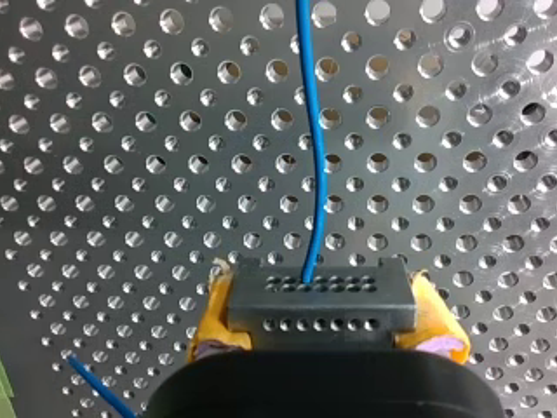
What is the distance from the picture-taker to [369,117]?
217mm

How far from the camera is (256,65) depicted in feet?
0.70

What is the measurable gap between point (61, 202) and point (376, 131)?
0.509ft

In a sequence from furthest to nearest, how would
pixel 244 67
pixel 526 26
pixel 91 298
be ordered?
pixel 91 298, pixel 244 67, pixel 526 26

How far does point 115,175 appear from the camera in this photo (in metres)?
0.25

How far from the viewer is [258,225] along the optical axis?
0.25 metres

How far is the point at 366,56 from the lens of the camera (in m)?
0.20

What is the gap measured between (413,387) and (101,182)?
0.692ft

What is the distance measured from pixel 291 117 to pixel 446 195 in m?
0.07

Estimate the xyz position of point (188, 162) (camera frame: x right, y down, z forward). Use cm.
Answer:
(-4.0, -2.1, 23.9)

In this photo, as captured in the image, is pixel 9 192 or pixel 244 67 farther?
pixel 9 192

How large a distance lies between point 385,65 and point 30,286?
0.22m

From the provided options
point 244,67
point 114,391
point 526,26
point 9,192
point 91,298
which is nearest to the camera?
point 526,26

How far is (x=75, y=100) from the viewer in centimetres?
23.7

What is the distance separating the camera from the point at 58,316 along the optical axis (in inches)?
11.81

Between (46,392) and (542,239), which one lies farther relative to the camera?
(46,392)

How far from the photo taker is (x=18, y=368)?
0.33 meters

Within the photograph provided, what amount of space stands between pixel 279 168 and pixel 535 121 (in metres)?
0.11

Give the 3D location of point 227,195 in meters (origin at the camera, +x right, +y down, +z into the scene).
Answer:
(-0.024, -0.006, 0.244)

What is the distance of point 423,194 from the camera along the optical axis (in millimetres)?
227

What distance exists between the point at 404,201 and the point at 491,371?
0.12 m

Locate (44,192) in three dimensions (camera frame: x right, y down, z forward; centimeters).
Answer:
(-11.2, -0.8, 26.1)

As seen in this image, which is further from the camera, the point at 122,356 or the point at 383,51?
the point at 122,356
